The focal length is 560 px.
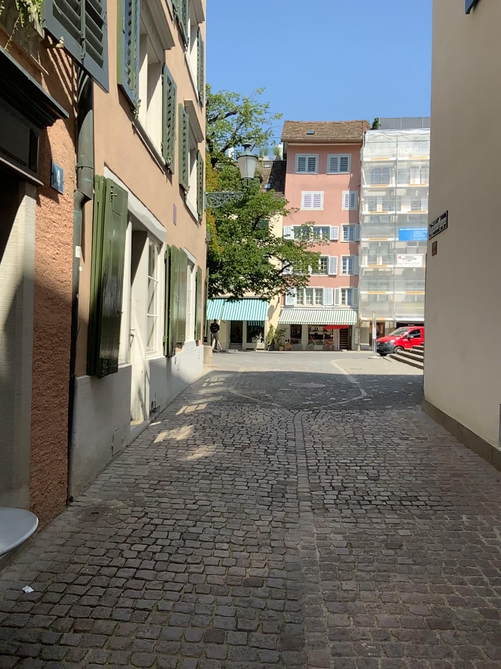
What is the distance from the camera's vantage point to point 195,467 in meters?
4.80

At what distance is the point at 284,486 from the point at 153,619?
1.99 metres

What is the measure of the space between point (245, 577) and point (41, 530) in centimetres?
133

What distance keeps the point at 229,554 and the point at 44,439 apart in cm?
133

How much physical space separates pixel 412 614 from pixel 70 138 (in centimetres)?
340

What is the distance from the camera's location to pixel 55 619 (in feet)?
8.10

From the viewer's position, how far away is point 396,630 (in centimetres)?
246

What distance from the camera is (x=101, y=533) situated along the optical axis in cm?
339

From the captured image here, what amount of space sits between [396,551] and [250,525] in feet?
3.02

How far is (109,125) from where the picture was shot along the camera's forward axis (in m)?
4.97

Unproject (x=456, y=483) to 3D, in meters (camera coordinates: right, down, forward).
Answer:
(1.64, 1.20, 4.46)

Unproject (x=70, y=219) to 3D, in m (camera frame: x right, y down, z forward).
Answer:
(-1.20, -0.75, 3.70)

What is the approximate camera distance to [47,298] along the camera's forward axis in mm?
3430

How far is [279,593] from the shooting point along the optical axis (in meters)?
2.77

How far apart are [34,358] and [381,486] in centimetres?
276

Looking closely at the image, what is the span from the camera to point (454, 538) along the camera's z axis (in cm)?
341

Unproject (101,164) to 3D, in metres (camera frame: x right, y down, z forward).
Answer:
(-1.24, -1.39, 4.62)

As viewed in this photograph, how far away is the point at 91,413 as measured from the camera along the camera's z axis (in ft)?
14.8
